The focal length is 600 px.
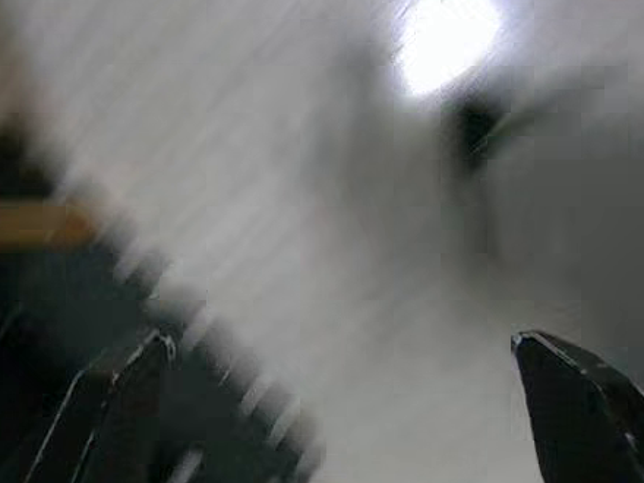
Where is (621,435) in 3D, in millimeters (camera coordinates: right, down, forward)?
(40, 26, 79)

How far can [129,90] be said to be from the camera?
2.098 feet

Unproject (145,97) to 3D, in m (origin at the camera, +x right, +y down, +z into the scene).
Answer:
(-0.188, -0.153, 0.638)

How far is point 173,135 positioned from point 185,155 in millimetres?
25

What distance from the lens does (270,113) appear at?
61.7 cm

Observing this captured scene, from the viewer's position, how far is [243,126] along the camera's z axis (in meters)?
0.629

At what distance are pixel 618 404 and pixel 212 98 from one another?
1.924ft

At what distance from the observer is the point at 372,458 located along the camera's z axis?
821 mm

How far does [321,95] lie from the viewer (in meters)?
0.603

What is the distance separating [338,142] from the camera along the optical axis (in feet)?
2.040

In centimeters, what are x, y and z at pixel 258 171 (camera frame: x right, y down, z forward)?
(-6.9, -7.5, 65.0)

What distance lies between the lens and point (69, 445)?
74mm

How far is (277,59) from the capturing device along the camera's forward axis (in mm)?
593

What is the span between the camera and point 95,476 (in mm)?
74

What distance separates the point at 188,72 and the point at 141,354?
56.3 cm
